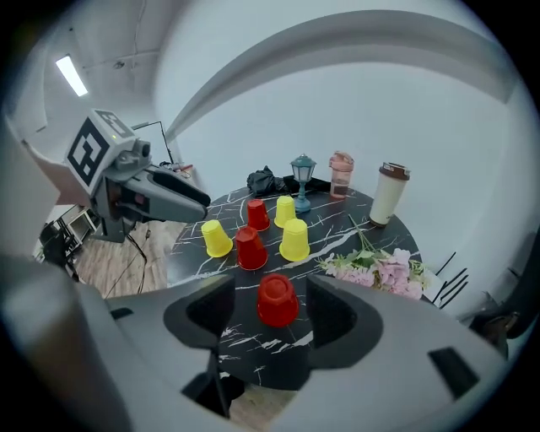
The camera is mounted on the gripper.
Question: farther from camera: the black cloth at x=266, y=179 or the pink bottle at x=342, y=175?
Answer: The black cloth.

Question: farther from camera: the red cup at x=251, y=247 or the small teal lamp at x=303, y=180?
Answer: The small teal lamp.

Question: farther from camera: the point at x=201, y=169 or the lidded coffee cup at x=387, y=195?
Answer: The point at x=201, y=169.

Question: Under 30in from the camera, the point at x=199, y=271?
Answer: Yes.

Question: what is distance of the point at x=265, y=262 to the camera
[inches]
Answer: 11.2in.

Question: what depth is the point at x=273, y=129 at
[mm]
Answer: 717mm.

